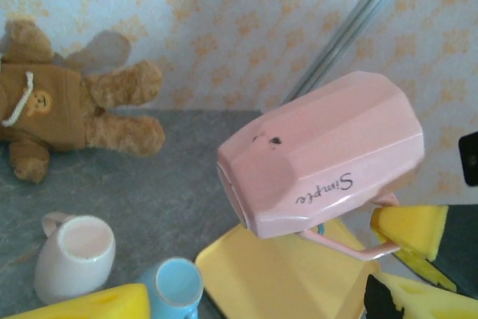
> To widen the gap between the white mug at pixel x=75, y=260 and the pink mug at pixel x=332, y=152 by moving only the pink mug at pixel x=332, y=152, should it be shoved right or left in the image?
right
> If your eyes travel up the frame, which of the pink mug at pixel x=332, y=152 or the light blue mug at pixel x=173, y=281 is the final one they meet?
the pink mug
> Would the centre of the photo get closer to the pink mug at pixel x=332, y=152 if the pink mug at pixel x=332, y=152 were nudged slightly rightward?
no
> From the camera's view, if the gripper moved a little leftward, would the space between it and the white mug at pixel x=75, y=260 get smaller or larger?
smaller
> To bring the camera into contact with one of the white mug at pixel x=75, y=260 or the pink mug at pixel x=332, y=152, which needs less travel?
the pink mug
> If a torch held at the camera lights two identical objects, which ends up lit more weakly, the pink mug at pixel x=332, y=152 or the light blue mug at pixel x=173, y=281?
the light blue mug
